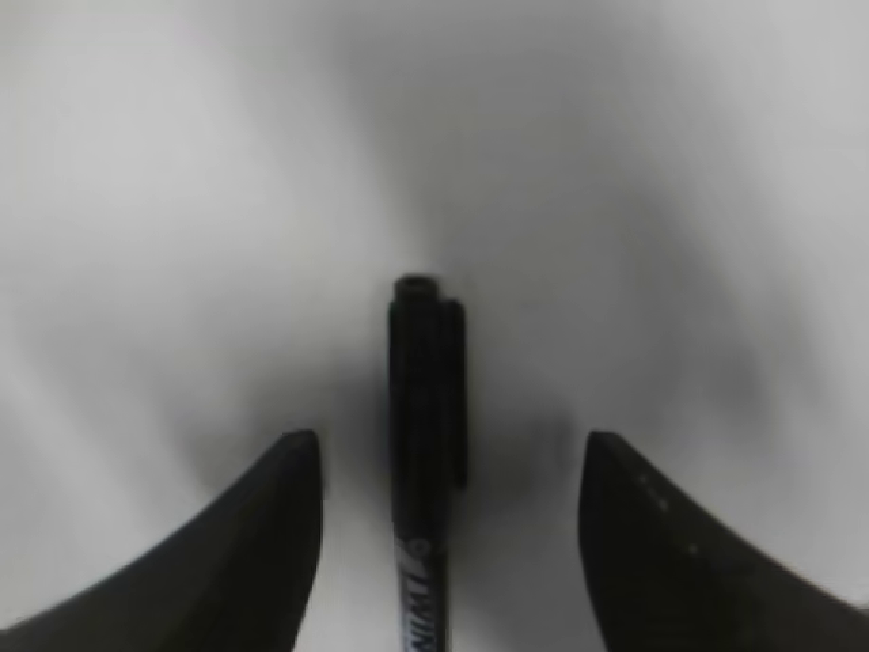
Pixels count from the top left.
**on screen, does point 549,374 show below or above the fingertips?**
above

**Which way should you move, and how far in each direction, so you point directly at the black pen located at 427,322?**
left 0.4cm / up 3.0cm

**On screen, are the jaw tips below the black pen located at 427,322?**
yes

